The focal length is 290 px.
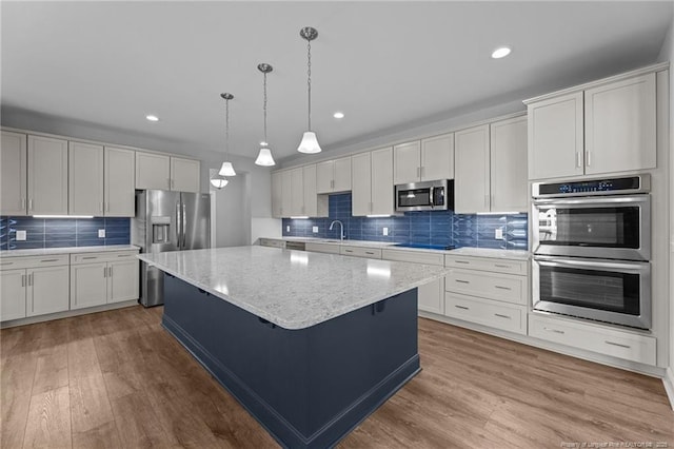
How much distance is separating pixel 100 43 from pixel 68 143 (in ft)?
7.94

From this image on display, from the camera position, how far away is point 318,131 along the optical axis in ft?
14.7

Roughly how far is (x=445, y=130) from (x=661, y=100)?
6.08 ft

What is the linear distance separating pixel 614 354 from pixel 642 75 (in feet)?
7.23

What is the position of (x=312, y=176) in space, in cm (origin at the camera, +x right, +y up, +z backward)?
(-47, 91, -541)

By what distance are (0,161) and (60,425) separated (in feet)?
11.3

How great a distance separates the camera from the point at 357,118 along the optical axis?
394cm

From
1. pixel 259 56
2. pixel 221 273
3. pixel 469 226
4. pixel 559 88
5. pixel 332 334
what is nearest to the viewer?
pixel 332 334

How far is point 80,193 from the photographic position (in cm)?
396

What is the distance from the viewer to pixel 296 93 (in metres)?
3.14

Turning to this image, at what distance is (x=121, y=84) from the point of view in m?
2.90

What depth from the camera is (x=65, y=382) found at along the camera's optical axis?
2219 millimetres

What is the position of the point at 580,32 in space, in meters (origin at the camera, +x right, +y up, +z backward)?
(1.80, 1.42, -2.12)

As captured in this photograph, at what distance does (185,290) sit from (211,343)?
2.52 feet

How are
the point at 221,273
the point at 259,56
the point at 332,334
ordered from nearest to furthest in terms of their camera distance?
the point at 332,334 < the point at 221,273 < the point at 259,56

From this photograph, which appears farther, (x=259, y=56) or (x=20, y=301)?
(x=20, y=301)

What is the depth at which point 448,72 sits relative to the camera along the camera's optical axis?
8.89ft

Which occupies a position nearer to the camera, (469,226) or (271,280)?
(271,280)

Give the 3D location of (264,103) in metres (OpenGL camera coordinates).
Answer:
(-0.84, 1.41, -3.35)

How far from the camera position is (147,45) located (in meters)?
2.26

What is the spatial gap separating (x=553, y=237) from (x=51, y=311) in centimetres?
570

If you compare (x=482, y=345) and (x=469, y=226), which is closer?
(x=482, y=345)

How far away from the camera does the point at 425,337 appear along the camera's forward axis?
119 inches
